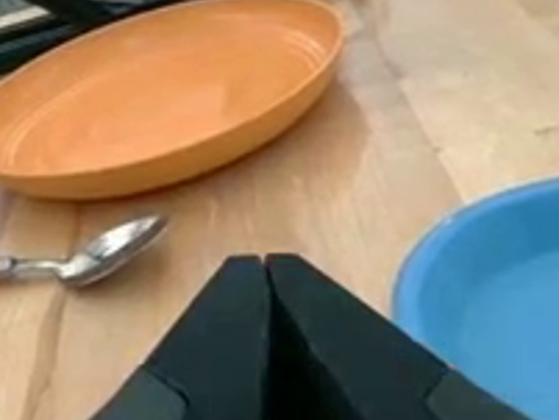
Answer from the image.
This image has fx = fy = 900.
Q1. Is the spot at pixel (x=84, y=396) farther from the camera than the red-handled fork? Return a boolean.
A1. I don't see any red-handled fork in this image.

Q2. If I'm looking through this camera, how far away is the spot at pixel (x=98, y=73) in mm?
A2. 618 mm

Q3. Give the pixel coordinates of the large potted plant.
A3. I don't see any large potted plant in this image.

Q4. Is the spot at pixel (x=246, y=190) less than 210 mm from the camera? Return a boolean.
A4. false

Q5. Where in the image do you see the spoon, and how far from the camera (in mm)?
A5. (x=15, y=271), 433 mm

